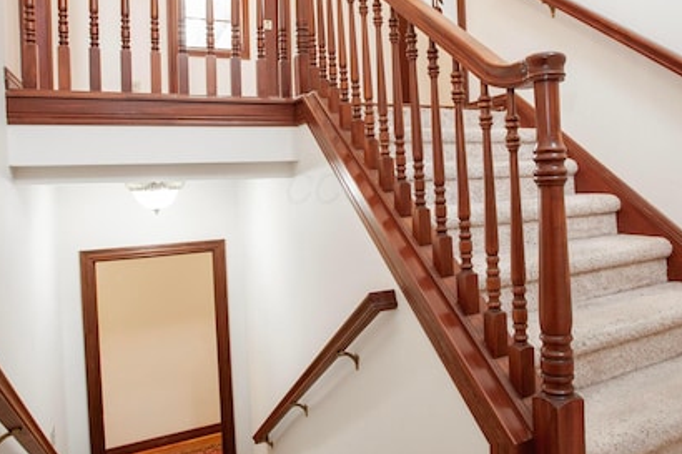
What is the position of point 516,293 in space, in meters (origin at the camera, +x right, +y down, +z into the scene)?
(0.40, 0.15, 1.13)

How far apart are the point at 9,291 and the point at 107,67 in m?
2.20

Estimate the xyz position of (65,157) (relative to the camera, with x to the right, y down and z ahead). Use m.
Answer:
(-1.09, -0.29, 2.13)

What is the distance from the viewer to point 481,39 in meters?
3.02

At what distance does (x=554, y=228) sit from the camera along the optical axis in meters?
1.01

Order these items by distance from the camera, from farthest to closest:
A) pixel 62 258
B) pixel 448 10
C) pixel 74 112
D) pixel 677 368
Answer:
pixel 448 10
pixel 62 258
pixel 74 112
pixel 677 368

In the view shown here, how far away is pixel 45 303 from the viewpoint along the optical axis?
116 inches

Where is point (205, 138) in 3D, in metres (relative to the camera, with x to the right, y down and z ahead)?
(-0.59, -0.40, 2.29)

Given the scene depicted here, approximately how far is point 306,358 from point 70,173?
52.5 inches

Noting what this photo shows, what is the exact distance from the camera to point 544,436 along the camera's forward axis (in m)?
1.06

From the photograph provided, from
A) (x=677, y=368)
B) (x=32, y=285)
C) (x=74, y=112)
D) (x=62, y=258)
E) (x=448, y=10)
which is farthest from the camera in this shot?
(x=448, y=10)

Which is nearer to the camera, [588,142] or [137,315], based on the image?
[588,142]

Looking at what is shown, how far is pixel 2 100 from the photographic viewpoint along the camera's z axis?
1.96 metres

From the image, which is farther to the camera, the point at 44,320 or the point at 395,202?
the point at 44,320

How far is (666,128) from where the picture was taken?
1.96m

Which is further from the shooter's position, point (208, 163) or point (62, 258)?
point (62, 258)

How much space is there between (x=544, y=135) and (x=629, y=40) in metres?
1.36

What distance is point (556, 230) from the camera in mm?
1015

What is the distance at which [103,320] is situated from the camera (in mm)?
5251

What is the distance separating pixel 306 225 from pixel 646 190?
1.52 meters

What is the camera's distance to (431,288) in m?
1.36

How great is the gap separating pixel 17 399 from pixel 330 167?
3.84 ft

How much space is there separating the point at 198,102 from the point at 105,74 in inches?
72.2
